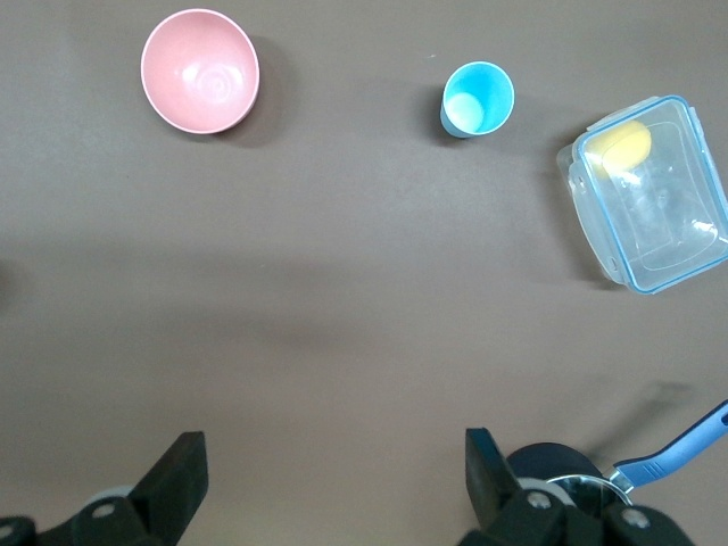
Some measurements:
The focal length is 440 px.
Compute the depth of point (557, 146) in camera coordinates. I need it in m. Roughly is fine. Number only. 0.55
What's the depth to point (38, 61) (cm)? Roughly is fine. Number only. 54
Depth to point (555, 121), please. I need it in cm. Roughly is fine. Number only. 55
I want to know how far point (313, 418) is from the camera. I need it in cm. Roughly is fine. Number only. 60
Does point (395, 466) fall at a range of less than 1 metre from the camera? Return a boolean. true
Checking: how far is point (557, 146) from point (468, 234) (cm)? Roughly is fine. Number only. 16
